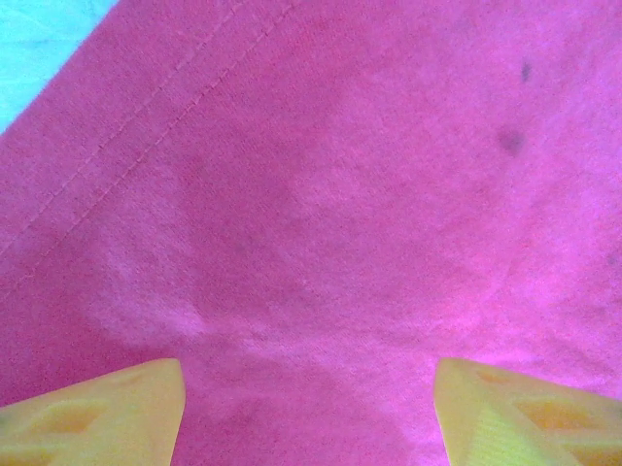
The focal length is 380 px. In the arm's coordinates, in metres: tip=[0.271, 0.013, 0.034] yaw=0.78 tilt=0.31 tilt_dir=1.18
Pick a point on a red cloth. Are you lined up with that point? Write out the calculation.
Red cloth: pixel (303, 199)
Going straight down, the gripper lands at: (290, 339)
Error right in the picture ≈ 0.005 m
Error up in the picture ≈ 0.040 m
Picture right, in the arm's axes = (cos(yaw), sin(yaw)) = (cos(0.78), sin(0.78)) = (0.711, 0.703)
Picture up, in the arm's axes = (-sin(yaw), cos(yaw)) = (-0.703, 0.711)
Move = error right × picture right + error up × picture up = 0.005 × (0.711, 0.703) + 0.040 × (-0.703, 0.711) = (-0.025, 0.032) m
New position = tip + move = (0.271, 0.013) + (-0.025, 0.032) = (0.246, 0.045) m
Length of the move = √((-0.025)² + 0.032²) = 0.041 m
Lined up (within 0.02 m)? 0.041 ≥ 0.02, so no
